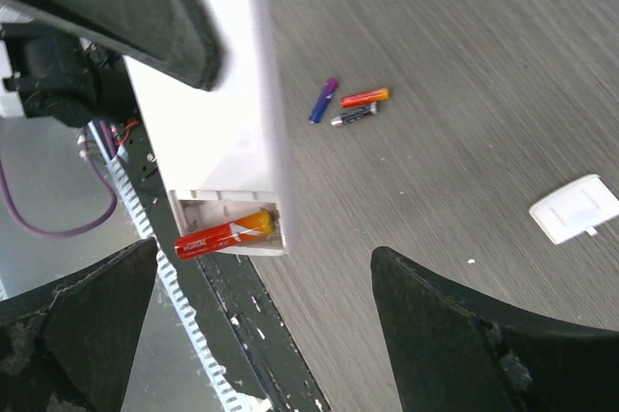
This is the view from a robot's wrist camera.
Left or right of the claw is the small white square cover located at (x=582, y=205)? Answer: right
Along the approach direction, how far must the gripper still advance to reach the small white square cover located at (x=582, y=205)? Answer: approximately 3.7 inches
